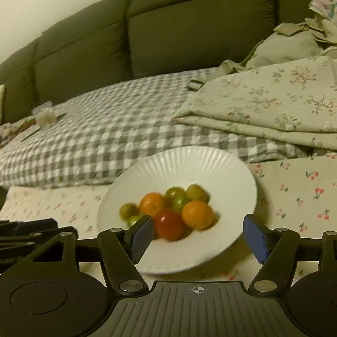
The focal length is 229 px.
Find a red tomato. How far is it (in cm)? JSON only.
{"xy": [169, 223], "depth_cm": 25.5}
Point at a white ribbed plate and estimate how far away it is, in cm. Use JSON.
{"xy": [198, 161], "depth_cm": 34.5}
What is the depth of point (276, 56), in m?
0.48
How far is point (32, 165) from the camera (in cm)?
44.4
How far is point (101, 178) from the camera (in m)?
0.39
